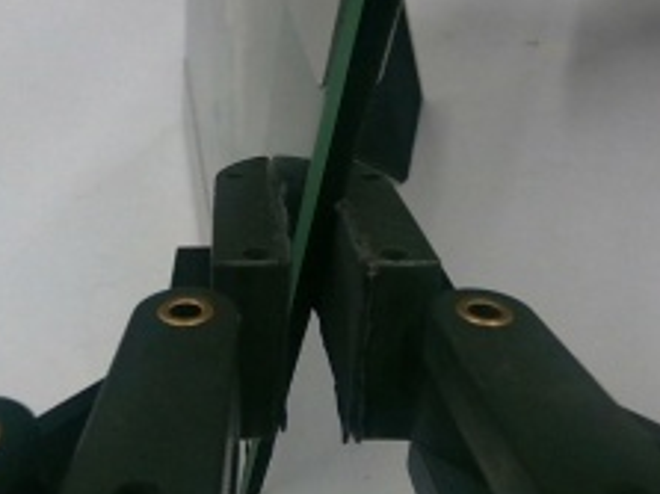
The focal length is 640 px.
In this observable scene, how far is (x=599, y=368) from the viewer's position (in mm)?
188

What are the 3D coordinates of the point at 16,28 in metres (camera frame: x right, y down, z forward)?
(-0.163, -0.114, 0.316)

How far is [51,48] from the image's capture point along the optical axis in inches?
11.91

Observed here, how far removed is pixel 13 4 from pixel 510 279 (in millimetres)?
296

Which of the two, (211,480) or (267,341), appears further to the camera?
(267,341)

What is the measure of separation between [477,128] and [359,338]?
18.0 centimetres

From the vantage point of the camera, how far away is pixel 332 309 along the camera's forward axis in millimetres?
96

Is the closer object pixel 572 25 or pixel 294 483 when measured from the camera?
pixel 294 483

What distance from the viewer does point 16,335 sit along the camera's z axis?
0.663 ft

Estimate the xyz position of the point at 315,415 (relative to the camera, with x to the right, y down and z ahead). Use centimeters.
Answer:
(-0.5, 4.7, 18.2)

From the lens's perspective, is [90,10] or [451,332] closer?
[451,332]

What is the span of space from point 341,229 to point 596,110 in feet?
0.622

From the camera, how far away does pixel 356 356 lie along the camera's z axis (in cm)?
8.5

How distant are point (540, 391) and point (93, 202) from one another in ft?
0.676

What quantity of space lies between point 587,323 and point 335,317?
126mm

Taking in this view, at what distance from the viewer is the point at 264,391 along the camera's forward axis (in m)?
0.088

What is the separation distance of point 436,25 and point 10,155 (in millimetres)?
194

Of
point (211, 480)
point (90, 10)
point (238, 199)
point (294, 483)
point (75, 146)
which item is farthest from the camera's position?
point (90, 10)

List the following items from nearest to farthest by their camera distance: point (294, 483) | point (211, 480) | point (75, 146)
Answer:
point (211, 480) < point (294, 483) < point (75, 146)

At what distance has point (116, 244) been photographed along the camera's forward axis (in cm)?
22.4

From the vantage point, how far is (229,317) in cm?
7.6

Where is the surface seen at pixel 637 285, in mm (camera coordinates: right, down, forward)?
(91, 12, 204)

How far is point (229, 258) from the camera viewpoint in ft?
0.273
